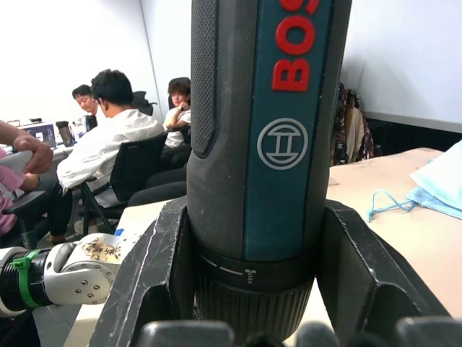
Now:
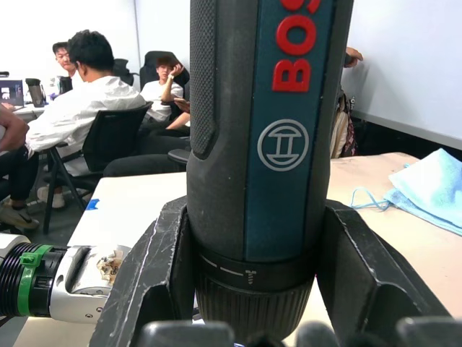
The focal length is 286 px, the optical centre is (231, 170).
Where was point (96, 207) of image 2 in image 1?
[122, 235]
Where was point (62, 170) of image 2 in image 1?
[93, 203]
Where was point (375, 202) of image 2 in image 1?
[397, 204]
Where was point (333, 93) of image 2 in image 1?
on the gripper
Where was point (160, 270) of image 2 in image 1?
on the gripper
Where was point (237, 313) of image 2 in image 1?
on the gripper
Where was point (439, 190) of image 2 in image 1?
out of view
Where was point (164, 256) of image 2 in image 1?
on the gripper
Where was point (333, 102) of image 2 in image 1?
on the gripper
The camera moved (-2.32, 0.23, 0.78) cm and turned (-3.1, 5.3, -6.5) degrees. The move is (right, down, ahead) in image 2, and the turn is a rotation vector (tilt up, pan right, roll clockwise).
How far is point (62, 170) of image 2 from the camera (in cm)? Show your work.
Match in image 1: (93, 203)
Lens distortion: small
Without the rotation = (93, 203) rotated by (3.1, -5.3, 6.5) degrees = (57, 171)
Shift in x = 57 - 62 = -5 px, too small to triangulate
Depth ≈ 140.9 cm
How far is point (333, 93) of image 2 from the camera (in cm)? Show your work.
Match in image 1: it moves with the camera, so can't triangulate
Depth ≈ 6.2 cm
